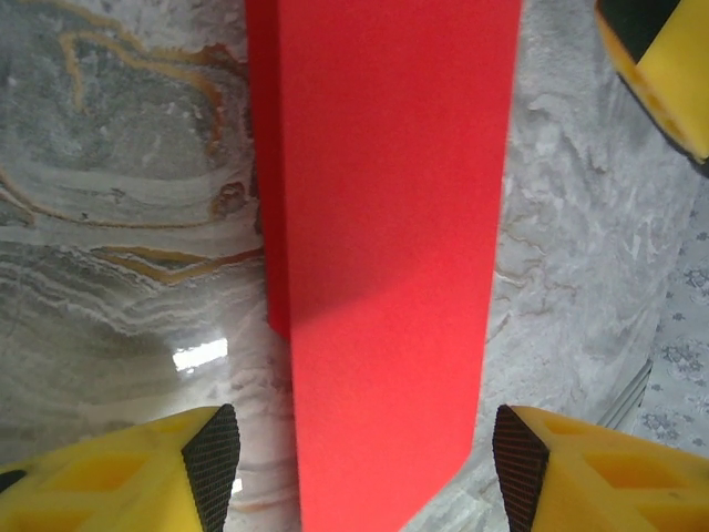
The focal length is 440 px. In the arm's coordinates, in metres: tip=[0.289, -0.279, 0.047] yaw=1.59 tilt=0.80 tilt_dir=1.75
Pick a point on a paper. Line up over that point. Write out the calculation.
Paper: pixel (388, 255)
Where the gripper would land: (299, 385)
Error right in the image ≈ 0.030 m
Error up in the image ≈ 0.028 m
Image right, in the arm's axes = (cos(yaw), sin(yaw)) = (cos(1.59), sin(1.59)) = (-0.019, 1.000)
Image up, in the arm's axes = (-sin(yaw), cos(yaw)) = (-1.000, -0.019)
Move = error right × image right + error up × image up = 0.030 × (-0.019, 1.000) + 0.028 × (-1.000, -0.019) = (-0.029, 0.029) m
New position = tip + move = (0.289, -0.279) + (-0.029, 0.029) = (0.260, -0.250) m
Length of the move = √((-0.029)² + 0.029²) = 0.041 m
Lined up to begin with (within 0.02 m)? 0.041 ≥ 0.02, so no
